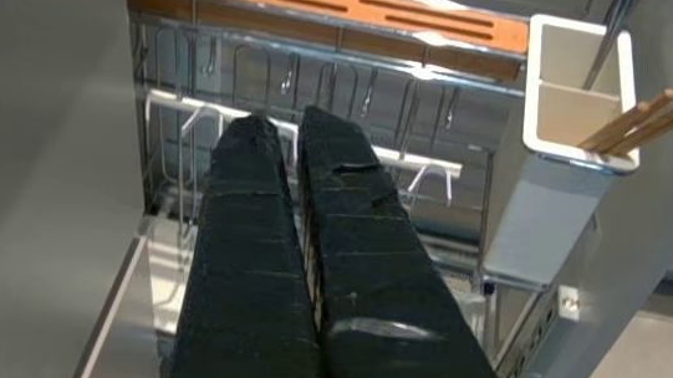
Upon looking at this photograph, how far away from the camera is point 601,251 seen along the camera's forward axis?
0.669 m

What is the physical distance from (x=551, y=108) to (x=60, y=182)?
364mm

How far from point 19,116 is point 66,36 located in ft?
0.197

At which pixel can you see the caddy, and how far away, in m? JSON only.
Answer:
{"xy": [580, 113], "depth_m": 0.618}

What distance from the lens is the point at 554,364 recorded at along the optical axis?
2.435ft

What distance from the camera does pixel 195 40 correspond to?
0.696 meters

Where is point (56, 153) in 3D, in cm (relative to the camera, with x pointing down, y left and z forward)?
(-1.9, 15.1, 41.4)

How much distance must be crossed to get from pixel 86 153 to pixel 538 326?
463mm

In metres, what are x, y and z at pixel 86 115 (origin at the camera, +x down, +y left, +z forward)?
(-0.043, 0.146, 0.450)

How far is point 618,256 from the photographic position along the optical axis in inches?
24.90

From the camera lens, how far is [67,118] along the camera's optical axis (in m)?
0.422

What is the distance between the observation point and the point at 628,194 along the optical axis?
0.633 metres

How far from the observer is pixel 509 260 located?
67.0 centimetres

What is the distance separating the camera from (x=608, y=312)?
644mm

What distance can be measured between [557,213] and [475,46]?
0.142 m
